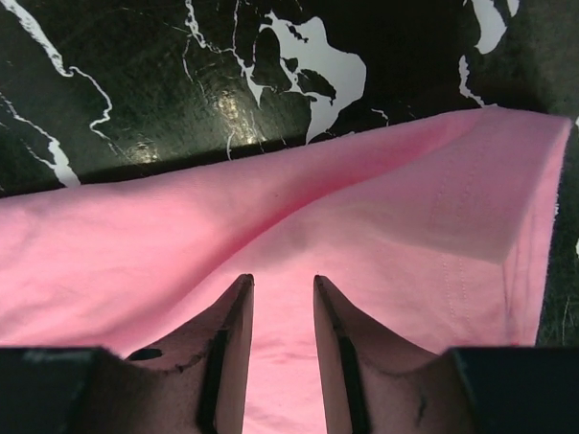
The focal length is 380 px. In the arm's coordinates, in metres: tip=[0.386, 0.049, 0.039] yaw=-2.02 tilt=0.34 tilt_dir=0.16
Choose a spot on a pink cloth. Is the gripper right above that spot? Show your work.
Pink cloth: pixel (407, 220)
Going straight down, the gripper lands at: (292, 252)
Error right in the image ≈ 0.043 m
Error up in the image ≈ 0.030 m
Image right, in the arm's axes = (cos(yaw), sin(yaw)) = (cos(-2.02), sin(-2.02)) = (-0.434, -0.901)
Image up, in the arm's axes = (-sin(yaw), cos(yaw)) = (0.901, -0.434)
Move = error right * image right + error up * image up = 0.043 * (-0.434, -0.901) + 0.030 * (0.901, -0.434) = (0.008, -0.052) m
New position = tip + move = (0.386, 0.049) + (0.008, -0.052) = (0.394, -0.003) m
Length of the move = sqrt(0.008^2 + (-0.052)^2) = 0.053 m
Lined up (within 0.02 m)? 0.053 >= 0.02, so no
